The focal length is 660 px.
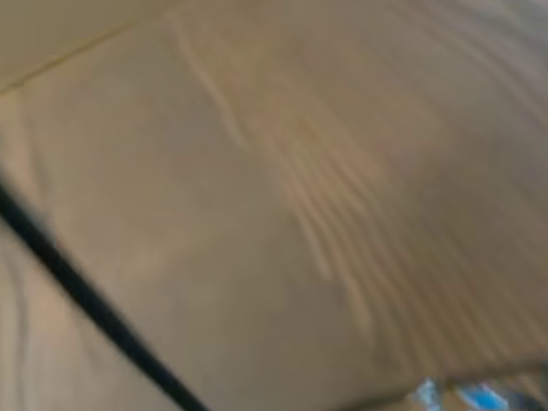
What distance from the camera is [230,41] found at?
70.6cm

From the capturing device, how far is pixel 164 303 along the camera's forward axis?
502mm

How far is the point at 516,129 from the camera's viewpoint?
0.54m

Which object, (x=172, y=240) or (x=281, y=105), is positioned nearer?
(x=172, y=240)

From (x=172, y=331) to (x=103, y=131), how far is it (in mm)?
265

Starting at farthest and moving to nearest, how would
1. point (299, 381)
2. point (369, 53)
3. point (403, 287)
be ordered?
point (369, 53) → point (403, 287) → point (299, 381)

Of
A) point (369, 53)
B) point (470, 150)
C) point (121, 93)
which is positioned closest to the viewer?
point (470, 150)

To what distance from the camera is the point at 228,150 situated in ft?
1.96

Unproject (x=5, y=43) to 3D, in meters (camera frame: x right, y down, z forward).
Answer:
(-0.312, -0.191, 0.733)

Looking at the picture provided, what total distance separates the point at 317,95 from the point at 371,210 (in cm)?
14.8

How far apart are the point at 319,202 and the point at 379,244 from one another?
64 mm

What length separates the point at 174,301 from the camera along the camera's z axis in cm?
50.2

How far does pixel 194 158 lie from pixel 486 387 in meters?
0.31

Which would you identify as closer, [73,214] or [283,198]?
[283,198]

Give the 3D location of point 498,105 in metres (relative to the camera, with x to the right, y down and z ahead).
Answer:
(0.170, -0.076, 0.556)

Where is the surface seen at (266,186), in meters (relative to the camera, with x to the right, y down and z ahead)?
(-0.008, -0.015, 0.557)

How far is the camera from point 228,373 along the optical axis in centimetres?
45.1

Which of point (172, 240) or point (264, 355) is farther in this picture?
point (172, 240)

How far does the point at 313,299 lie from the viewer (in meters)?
0.48

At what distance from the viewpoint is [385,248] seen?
0.49 m

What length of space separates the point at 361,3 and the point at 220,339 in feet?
1.27

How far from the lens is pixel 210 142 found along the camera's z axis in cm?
61.0

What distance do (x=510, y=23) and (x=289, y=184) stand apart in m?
0.24
